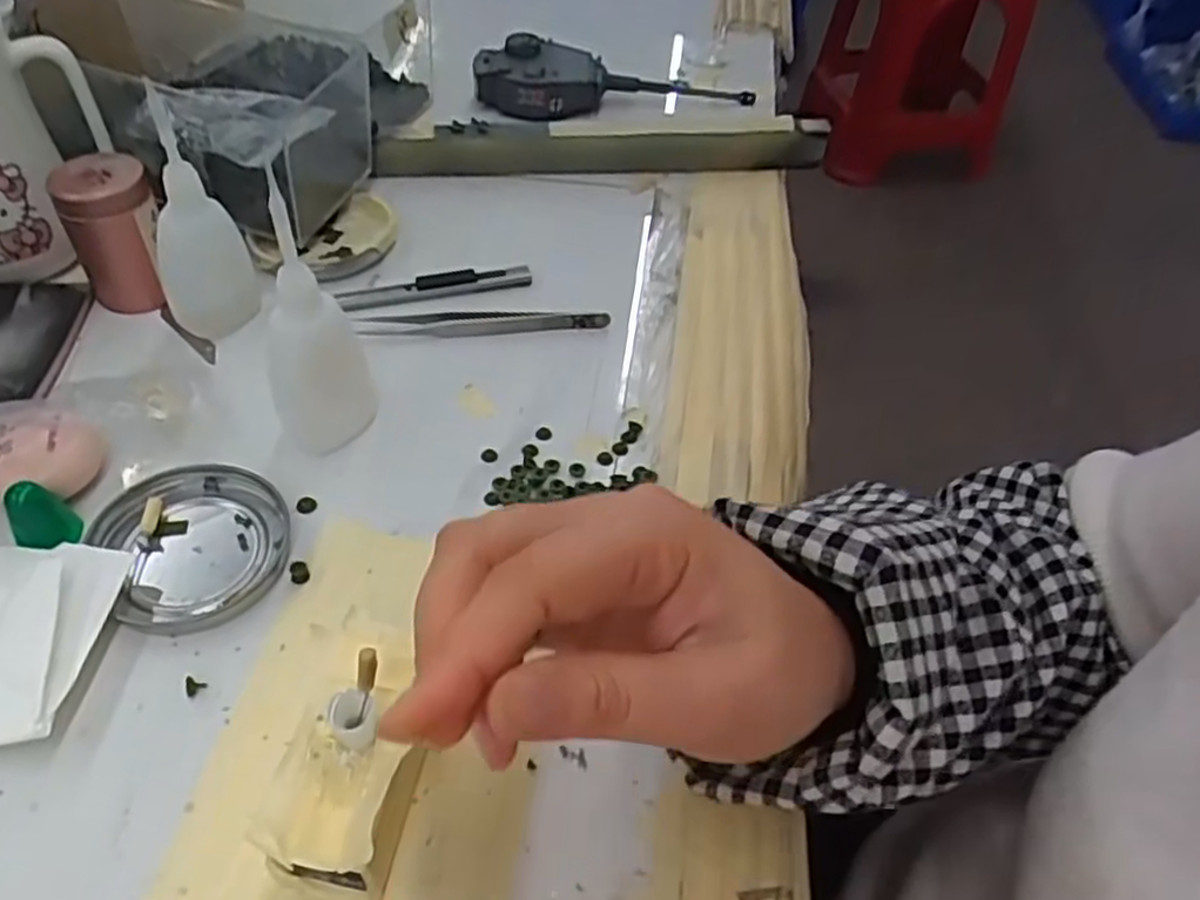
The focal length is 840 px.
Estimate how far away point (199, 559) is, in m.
0.335
